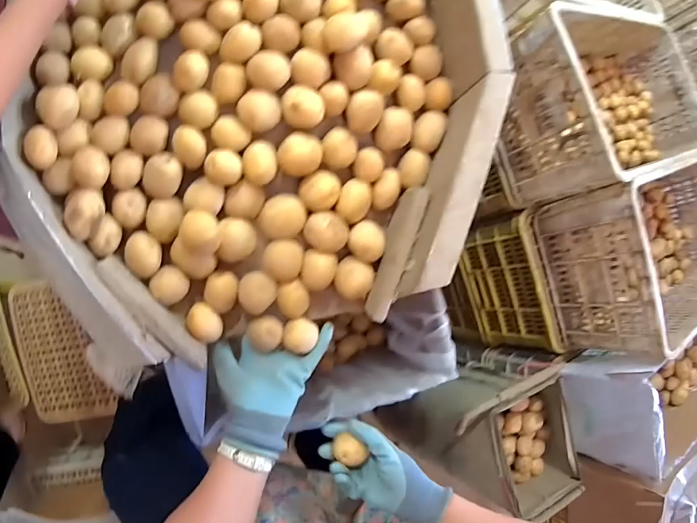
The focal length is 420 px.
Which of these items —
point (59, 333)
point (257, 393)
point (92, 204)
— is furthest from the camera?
point (59, 333)

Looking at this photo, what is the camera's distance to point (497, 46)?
1.397ft

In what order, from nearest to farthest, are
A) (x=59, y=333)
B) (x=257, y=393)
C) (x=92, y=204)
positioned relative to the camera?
(x=92, y=204), (x=257, y=393), (x=59, y=333)

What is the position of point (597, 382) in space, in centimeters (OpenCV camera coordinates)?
(51.3, 26.8, 74.0)

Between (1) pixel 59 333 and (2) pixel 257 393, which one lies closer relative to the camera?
(2) pixel 257 393

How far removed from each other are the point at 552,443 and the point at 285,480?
24.41 inches

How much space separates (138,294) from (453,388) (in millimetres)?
695

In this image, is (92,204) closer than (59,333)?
Yes

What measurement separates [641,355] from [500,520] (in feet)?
1.54

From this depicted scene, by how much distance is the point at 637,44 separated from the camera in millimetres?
833

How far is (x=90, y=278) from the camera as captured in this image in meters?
0.35

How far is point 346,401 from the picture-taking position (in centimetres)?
64.7

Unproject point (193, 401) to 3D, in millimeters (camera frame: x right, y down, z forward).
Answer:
(-229, 206, 558)

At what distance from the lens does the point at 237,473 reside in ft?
1.34

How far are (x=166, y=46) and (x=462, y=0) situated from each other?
363 mm

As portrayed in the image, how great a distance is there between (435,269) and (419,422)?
2.120ft

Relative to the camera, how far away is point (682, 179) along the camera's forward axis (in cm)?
86.8

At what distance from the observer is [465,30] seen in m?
0.44

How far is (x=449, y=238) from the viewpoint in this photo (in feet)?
1.44

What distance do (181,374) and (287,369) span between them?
0.588 ft

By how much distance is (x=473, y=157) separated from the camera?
433mm

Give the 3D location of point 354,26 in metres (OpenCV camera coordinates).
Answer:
(0.002, -0.257, 0.408)
